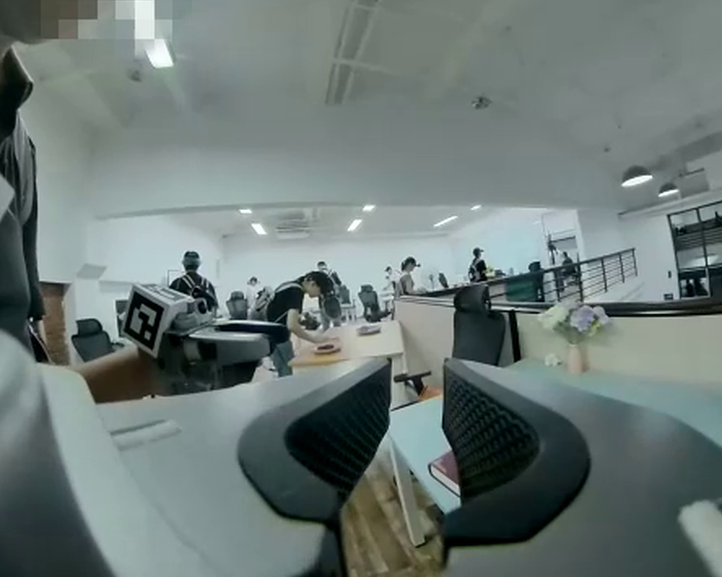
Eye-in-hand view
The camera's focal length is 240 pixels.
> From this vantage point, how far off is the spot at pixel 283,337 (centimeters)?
34.9 centimeters
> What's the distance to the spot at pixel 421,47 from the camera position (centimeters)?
168.0 centimeters
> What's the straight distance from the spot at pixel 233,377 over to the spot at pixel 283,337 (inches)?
3.5 inches
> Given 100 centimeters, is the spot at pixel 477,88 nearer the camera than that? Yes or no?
No
